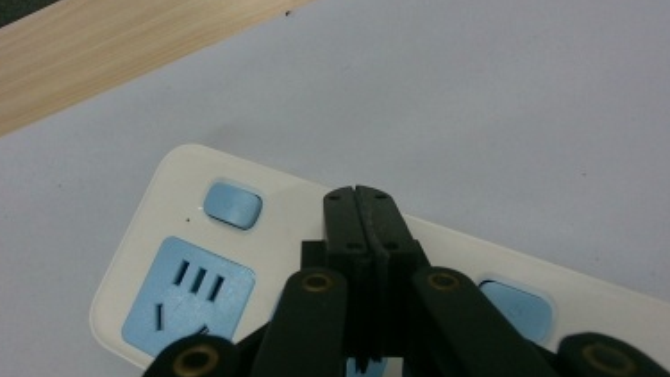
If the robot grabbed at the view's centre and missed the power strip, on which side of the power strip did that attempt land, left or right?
right
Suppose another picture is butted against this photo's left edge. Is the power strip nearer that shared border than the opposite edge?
yes
